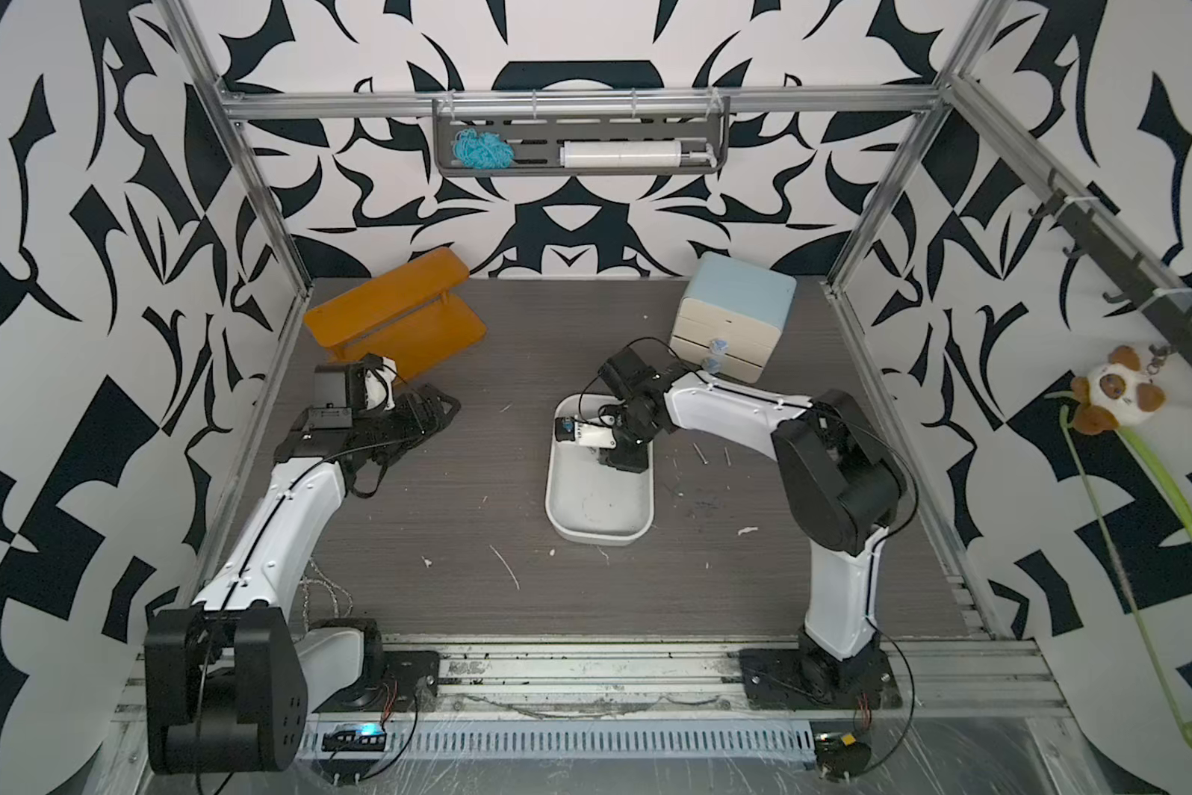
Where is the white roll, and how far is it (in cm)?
(574, 154), 91.6 cm
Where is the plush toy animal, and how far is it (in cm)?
(1115, 393), 61.1 cm
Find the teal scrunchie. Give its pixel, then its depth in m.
(484, 150), 0.919 m
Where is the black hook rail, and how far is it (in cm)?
(1191, 344), 55.2 cm
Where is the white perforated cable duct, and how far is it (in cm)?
(417, 743), 71.1 cm
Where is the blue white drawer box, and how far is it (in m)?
(730, 318), 0.968 m
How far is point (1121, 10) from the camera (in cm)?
66.7
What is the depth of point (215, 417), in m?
0.954
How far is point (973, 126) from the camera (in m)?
0.850
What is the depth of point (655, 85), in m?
0.941
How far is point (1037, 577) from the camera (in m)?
0.774
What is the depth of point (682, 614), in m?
0.809
